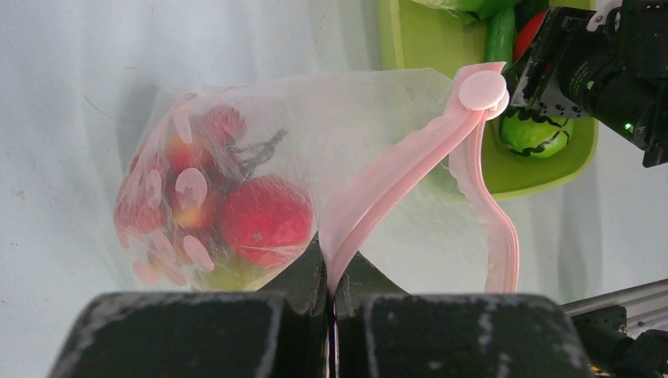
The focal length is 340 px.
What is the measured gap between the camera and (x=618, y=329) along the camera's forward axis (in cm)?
55.7

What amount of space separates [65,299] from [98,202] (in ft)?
0.321

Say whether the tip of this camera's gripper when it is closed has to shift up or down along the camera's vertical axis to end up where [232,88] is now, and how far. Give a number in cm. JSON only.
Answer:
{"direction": "up", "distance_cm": 12.6}

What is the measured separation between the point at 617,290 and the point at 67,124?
0.812 metres

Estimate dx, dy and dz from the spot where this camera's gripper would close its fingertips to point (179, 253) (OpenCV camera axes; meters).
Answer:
(-0.131, 0.036, 0.137)

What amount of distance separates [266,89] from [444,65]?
9.18 inches

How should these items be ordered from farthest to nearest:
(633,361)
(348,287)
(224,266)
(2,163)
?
(633,361)
(2,163)
(224,266)
(348,287)

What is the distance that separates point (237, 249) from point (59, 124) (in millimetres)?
214

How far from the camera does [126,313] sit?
0.033m

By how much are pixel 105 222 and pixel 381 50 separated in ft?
1.137

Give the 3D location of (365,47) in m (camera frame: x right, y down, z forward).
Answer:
(0.036, -0.171, 0.408)

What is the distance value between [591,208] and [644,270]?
0.178m

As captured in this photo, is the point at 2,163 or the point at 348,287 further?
the point at 2,163

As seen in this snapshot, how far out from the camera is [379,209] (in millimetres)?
110

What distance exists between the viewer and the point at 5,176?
305 millimetres

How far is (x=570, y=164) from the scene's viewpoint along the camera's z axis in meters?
0.429

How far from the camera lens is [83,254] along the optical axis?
12.88 inches

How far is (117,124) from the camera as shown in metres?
0.331

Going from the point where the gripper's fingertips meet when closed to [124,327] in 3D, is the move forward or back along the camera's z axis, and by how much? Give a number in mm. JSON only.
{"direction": "back", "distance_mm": 117}

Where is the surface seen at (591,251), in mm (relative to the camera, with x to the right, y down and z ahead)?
(415, 101, 546)

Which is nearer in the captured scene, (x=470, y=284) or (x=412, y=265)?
(x=412, y=265)

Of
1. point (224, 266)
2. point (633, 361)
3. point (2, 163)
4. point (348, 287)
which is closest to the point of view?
point (348, 287)

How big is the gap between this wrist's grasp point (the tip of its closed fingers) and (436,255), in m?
0.341

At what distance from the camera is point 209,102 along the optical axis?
1.112 feet

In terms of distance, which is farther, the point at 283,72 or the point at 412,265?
the point at 412,265

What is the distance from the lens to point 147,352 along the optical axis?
31 millimetres

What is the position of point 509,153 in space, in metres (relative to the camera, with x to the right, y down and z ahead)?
(0.234, -0.048, 0.457)
